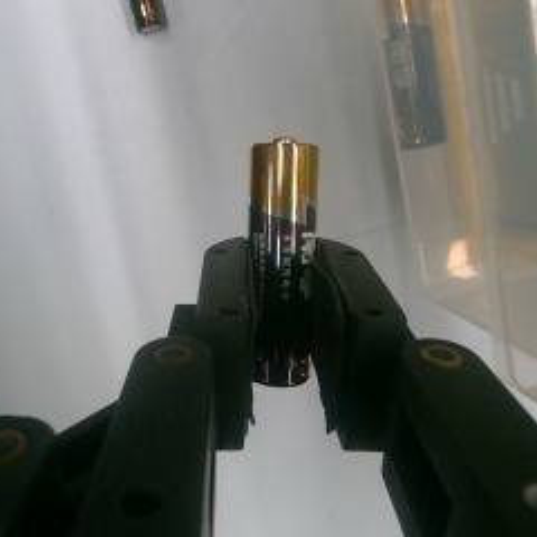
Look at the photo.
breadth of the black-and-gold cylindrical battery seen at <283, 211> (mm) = 12
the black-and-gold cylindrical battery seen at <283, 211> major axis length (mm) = 53
